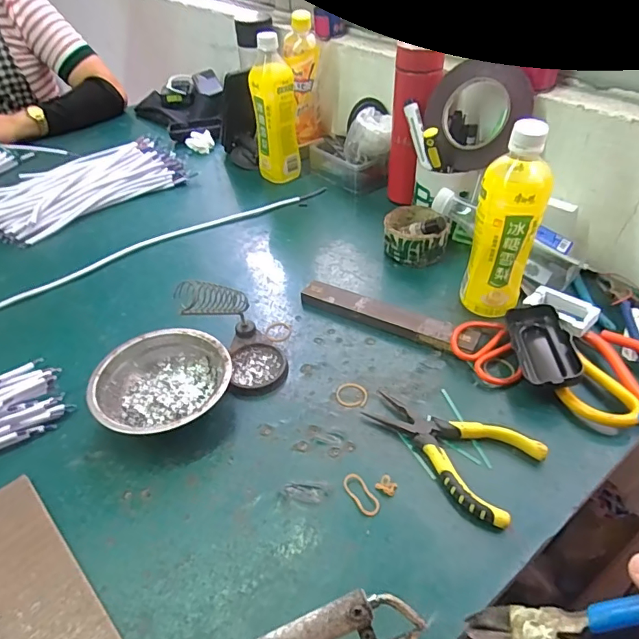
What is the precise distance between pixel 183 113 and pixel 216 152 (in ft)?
0.631

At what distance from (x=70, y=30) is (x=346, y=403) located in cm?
100.9

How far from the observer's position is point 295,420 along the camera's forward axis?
1.467ft

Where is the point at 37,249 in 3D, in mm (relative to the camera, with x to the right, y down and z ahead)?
(-393, -98, 671)

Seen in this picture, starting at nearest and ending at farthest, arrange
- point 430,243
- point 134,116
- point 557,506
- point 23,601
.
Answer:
1. point 23,601
2. point 557,506
3. point 430,243
4. point 134,116

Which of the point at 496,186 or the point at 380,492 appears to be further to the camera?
the point at 496,186

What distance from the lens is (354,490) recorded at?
39.4cm

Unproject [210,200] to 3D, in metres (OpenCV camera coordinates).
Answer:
(-0.170, -0.187, 0.754)

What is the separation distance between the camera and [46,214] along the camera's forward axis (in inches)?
27.16

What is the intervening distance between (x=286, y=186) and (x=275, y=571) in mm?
593

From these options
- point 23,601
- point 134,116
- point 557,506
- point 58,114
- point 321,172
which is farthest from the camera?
point 134,116

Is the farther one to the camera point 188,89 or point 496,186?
point 188,89

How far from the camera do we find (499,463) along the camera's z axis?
1.345 ft

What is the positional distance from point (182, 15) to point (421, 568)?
120.6cm

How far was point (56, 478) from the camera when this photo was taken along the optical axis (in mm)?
409

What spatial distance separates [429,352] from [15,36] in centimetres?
101.2

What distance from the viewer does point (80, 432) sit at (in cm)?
44.4

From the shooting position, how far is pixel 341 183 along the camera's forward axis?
2.532 ft

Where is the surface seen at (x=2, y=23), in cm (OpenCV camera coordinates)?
(-60.3, -56.4, 91.4)

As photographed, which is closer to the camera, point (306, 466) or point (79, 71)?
point (306, 466)

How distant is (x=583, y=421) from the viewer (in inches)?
17.11

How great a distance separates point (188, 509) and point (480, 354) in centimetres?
30.7

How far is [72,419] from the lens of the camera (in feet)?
1.496
